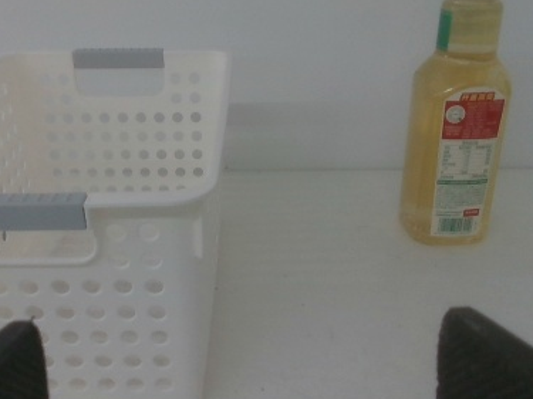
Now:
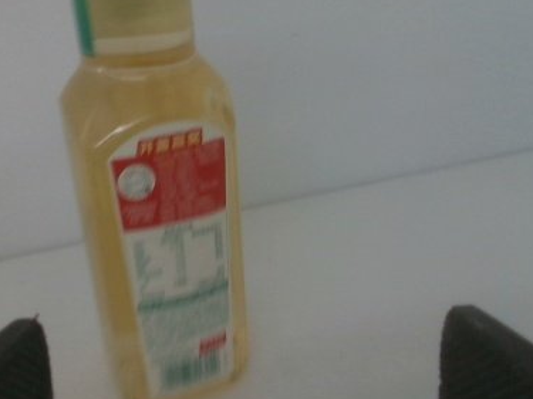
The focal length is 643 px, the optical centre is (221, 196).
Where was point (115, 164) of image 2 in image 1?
[447, 103]
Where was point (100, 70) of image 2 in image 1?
[445, 58]
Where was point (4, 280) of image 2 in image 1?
[330, 182]
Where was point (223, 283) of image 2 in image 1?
[485, 179]
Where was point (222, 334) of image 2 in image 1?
[477, 210]
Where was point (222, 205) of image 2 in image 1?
[495, 135]
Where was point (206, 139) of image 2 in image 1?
[496, 98]
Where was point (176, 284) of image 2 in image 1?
[461, 173]
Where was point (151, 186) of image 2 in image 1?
[462, 117]
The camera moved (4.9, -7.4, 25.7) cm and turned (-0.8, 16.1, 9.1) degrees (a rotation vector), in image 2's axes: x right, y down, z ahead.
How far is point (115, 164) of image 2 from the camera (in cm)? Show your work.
Match in image 1: (447, 103)
Lens distortion: small
With the camera's turn undone = (447, 103) rotated by (0.8, -16.1, -9.1) degrees = (242, 80)
Disparity in x = 242 - 115 = 127 px
Pixels from centre = 242 - 221 = 21 px
Depth = (focal length * move right - pixels from centre * move ahead) / disparity = (643 * 4.9 - 21 * 25.7) / 127 = (3150.7 - 539.7) / 127 = 2611 / 127 = 20.6 cm
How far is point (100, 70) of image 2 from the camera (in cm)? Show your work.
Match in image 1: (445, 58)
Lens distortion: small
With the camera's turn undone = (445, 58) rotated by (0.8, -16.1, -9.1) degrees = (233, 37)
Disparity in x = 233 - 100 = 133 px
Pixels from centre = 233 - 221 = 12 px
Depth = (focal length * move right - pixels from centre * move ahead) / disparity = (643 * 4.9 - 12 * 25.7) / 133 = (3150.7 - 308.4) / 133 = 2842.3 / 133 = 21.4 cm
